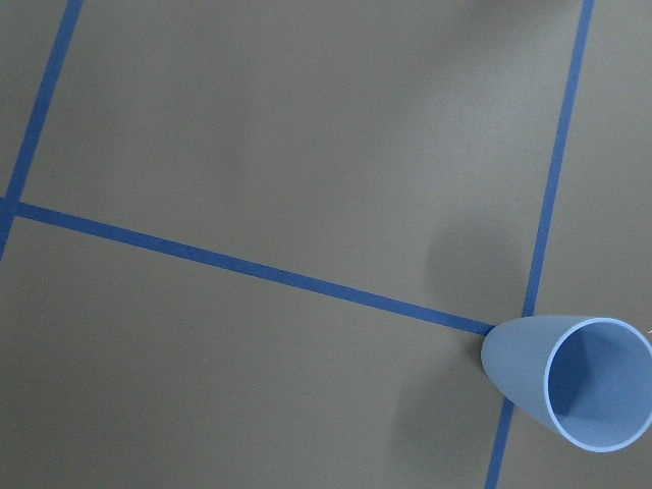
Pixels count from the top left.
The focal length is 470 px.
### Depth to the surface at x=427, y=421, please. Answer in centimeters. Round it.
I'd say 37 cm.

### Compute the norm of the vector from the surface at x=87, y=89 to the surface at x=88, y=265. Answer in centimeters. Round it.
13 cm or so.

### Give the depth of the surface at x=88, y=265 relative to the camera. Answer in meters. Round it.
0.34 m, roughly.

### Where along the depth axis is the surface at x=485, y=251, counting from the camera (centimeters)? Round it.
I'd estimate 39 cm.

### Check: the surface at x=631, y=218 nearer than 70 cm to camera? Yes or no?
Yes

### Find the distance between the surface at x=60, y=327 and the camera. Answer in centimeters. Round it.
Around 33 cm.

